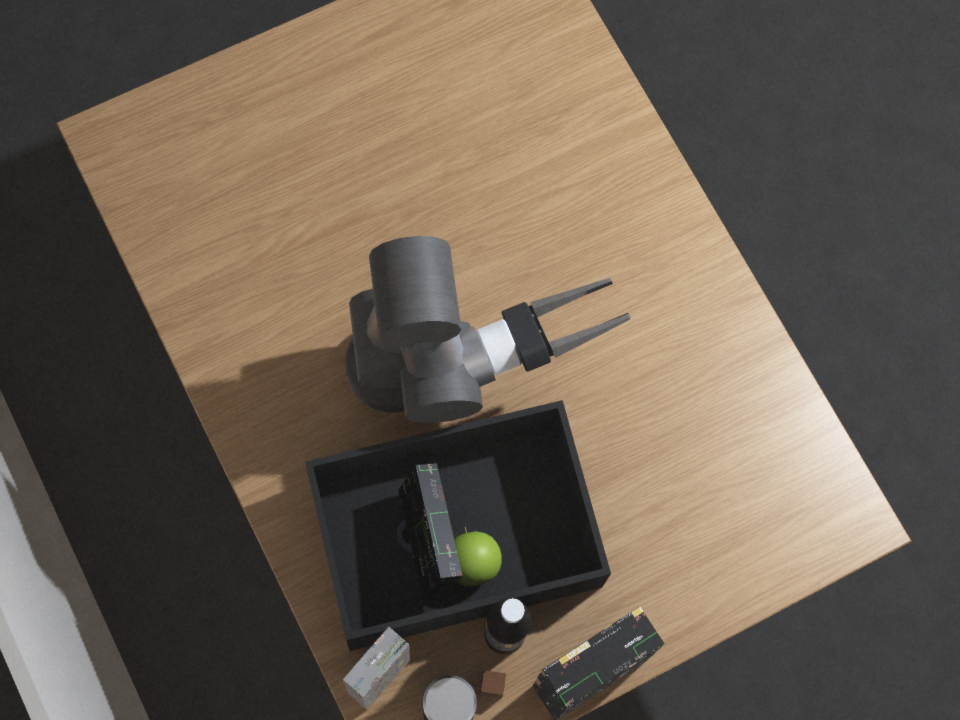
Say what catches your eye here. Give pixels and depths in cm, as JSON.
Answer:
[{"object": "box", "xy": [597, 663], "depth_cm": 219.8}]

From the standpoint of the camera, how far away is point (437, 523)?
2.335 metres

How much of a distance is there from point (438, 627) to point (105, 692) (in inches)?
23.63

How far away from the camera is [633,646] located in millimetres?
2206

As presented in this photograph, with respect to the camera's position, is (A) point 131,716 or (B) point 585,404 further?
(A) point 131,716

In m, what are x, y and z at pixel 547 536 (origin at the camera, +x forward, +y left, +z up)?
(2.449, -0.100, -0.261)

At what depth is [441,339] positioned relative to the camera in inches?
87.45

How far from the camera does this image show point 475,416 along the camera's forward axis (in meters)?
2.503

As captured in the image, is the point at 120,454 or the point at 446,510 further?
the point at 120,454

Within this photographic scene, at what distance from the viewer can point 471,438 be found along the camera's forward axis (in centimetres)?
242.9

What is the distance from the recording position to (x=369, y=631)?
2283 millimetres

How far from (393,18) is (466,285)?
0.475 meters

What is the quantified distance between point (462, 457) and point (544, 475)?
0.126 metres

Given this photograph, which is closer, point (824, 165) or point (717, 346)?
point (717, 346)

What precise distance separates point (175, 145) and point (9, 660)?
3.011ft

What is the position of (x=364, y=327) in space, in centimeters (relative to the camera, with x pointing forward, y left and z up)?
(233.8, 16.3, 4.6)

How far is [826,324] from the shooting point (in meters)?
3.302

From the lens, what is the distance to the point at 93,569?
10.203 feet
